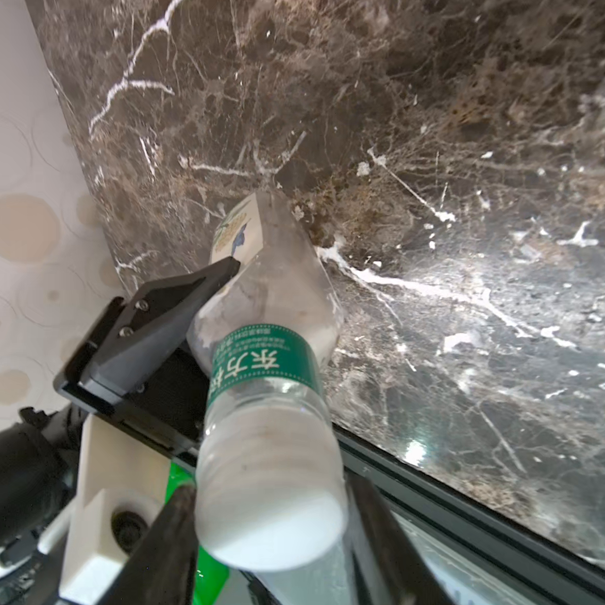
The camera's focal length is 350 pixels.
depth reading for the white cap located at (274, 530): 8.5 centimeters
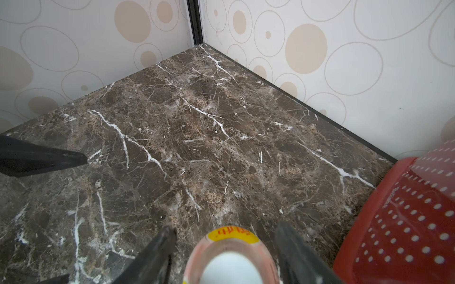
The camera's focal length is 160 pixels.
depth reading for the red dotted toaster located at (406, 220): 17.6 centimeters
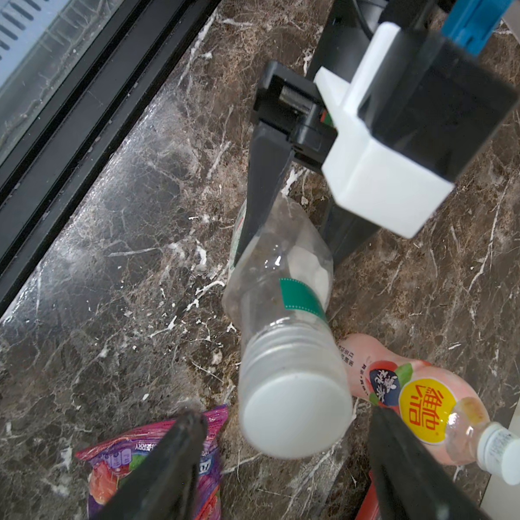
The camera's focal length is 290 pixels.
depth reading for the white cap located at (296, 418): 9.7 centimeters
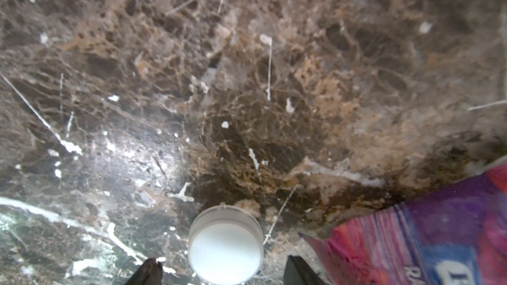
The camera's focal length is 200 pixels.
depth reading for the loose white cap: 10.4 centimeters
